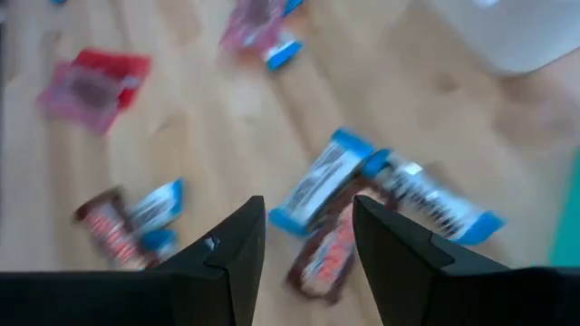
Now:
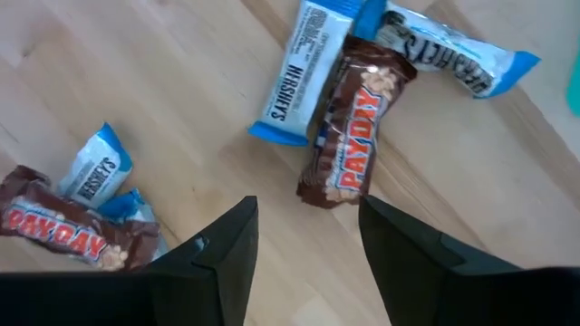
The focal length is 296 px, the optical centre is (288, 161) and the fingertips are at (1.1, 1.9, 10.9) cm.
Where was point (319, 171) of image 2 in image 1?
[304, 257]
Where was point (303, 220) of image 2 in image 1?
[285, 306]
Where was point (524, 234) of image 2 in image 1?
out of view
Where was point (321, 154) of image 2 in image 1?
[309, 244]
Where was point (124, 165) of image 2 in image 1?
[176, 209]
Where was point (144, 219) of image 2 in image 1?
[167, 253]
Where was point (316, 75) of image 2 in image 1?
[324, 187]
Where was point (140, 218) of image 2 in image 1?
[165, 251]
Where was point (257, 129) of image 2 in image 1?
[274, 213]
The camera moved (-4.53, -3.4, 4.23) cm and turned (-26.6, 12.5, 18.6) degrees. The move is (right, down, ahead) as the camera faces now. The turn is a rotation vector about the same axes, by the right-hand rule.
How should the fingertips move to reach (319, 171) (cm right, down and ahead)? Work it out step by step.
Match in image 1: (304, 257)
Lens distortion: small
With the camera's turn undone = (304, 257) rotated by (26.6, -12.5, -18.6) degrees = (246, 119)
Shift in x = 246 - 319 = -73 px
Pixels from centre = 246 - 288 = -42 px
Depth = (focal length · move right - pixels from centre · move ahead) / shift = (296 · (-4.53) - (-42) · 4.23) / (-73) = (-1340.88 - (-177.66)) / (-73) = -1163.22 / (-73) = 15.9 cm
Right of the camera = (x - centre x) · depth / focal length = (319 - 288) · 15.9 / 296 = 1.7 cm
Down from the camera = (y - centre y) · depth / focal length = (171 - 161) · 15.9 / 296 = 0.5 cm
From the fingertips = (right, down, depth) - fingertips = (1.7, 0.5, 15.9) - (1.1, 1.9, 10.9) = (0.6, -1.4, 5.0) cm
If I closed now, would that point be between the fingertips? no
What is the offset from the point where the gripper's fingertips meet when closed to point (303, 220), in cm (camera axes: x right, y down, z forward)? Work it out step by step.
Match in image 1: (285, 306)
Lens distortion: small
With the camera's turn undone = (285, 306) rotated by (26.6, -12.5, -18.6) degrees = (244, 165)
Shift in x = 244 - 303 = -59 px
Pixels from centre = 244 - 288 = -44 px
Depth = (focal length · move right - pixels from centre · move ahead) / shift = (296 · (-4.53) - (-44) · 4.23) / (-59) = (-1340.88 - (-186.12)) / (-59) = -1154.76 / (-59) = 19.6 cm
Right of the camera = (x - centre x) · depth / focal length = (303 - 288) · 19.6 / 296 = 1.0 cm
Down from the camera = (y - centre y) · depth / focal length = (220 - 161) · 19.6 / 296 = 3.9 cm
From the fingertips = (right, down, depth) - fingertips = (1.0, 3.9, 19.6) - (1.1, 1.9, 10.9) = (-0.1, 2.0, 8.7) cm
If I closed now, would that point be between the fingertips? no
